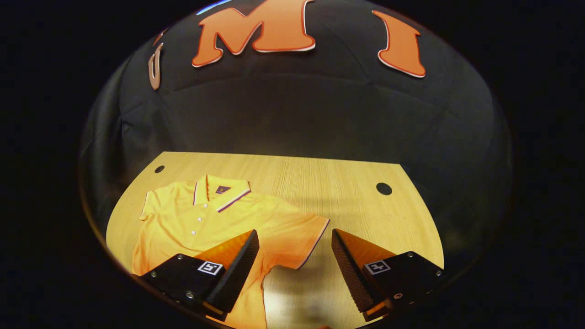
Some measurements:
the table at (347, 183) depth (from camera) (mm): 390
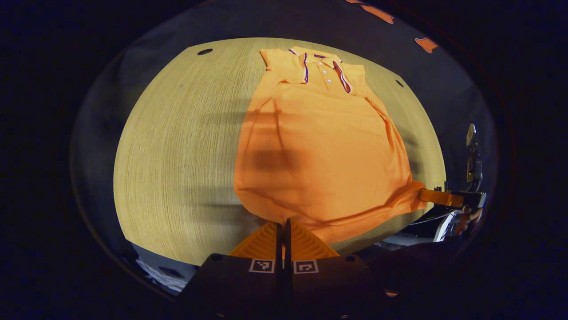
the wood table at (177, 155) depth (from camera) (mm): 201
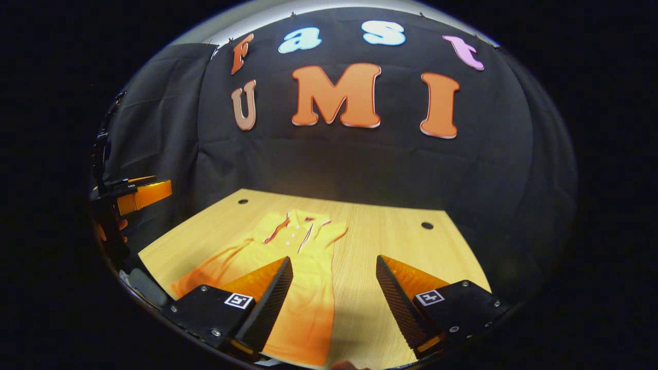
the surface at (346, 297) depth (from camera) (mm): 272
